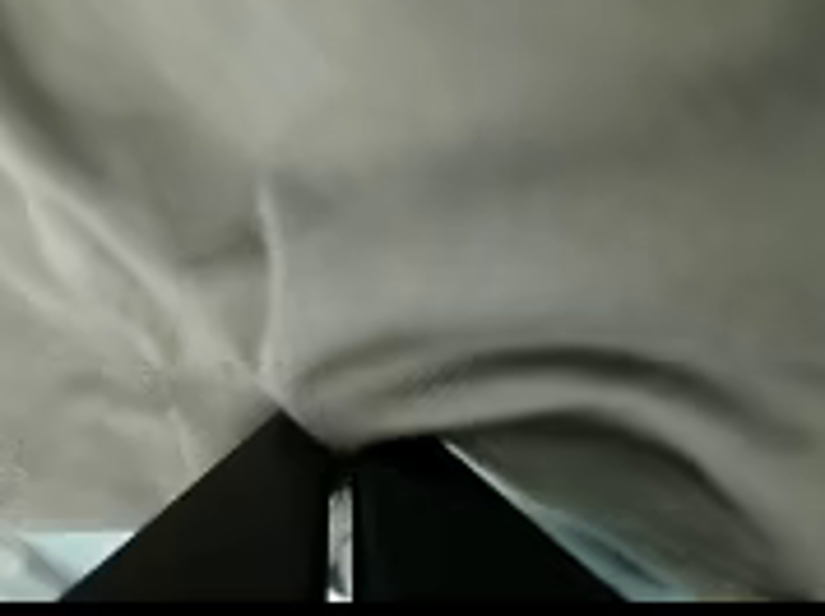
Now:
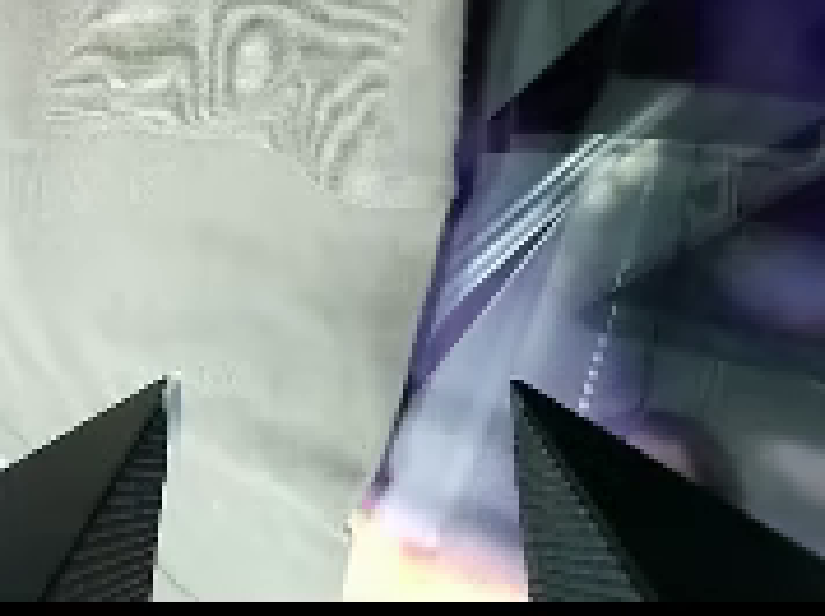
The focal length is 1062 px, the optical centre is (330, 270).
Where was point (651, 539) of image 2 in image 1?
on the gripper
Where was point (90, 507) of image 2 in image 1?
on the gripper
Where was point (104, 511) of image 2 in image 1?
on the gripper
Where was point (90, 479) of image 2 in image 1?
on the gripper
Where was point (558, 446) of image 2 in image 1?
on the gripper
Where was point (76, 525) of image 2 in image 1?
on the gripper
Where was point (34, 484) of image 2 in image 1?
on the gripper
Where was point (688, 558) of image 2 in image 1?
on the gripper
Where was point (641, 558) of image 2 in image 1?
on the gripper
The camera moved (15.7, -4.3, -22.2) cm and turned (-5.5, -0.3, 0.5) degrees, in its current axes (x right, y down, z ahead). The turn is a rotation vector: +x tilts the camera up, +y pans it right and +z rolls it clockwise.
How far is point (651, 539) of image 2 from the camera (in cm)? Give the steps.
Same point in image 1: it moves with the camera, so can't triangulate
Depth ≈ 13.5 cm
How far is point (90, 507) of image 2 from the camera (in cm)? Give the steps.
Same point in image 1: it moves with the camera, so can't triangulate
Depth ≈ 14.9 cm
